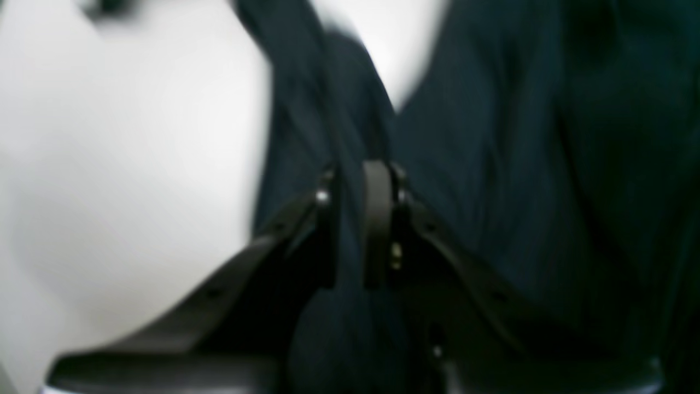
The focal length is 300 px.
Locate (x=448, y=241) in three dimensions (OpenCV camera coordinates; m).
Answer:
(0.024, 0.011, 0.078)

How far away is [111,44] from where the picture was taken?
0.24 metres

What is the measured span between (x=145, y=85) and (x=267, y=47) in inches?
4.01

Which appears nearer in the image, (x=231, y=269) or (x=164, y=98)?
(x=231, y=269)

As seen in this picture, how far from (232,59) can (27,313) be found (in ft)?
0.79

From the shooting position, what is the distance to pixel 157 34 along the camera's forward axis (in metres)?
0.23

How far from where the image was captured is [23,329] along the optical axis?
0.698ft

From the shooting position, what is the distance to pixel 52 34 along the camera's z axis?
25.4 centimetres

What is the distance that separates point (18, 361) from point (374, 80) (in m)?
0.32

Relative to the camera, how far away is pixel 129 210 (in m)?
0.21

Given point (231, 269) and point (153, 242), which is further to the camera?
point (153, 242)

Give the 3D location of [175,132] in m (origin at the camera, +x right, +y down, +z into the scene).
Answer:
(-0.131, -0.049, 0.216)

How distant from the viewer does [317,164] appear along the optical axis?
194 millimetres

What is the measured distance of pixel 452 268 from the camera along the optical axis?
7.0 cm

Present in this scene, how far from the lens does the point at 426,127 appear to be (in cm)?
19.1

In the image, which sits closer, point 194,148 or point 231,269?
point 231,269

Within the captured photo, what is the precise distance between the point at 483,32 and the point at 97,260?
1.023 feet

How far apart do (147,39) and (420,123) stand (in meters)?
0.23

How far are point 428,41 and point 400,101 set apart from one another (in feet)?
0.15

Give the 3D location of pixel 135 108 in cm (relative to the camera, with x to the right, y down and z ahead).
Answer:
(-16.9, -7.0, 22.5)

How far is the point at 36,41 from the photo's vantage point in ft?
0.84
